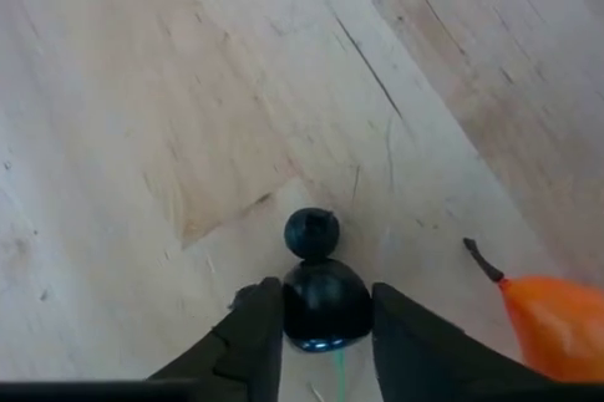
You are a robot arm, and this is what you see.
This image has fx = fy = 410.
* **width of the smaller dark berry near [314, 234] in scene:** 1.5 centimeters
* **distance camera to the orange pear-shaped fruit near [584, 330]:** 8.6 centimeters
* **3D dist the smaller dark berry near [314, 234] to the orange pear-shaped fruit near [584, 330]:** 6.5 centimeters
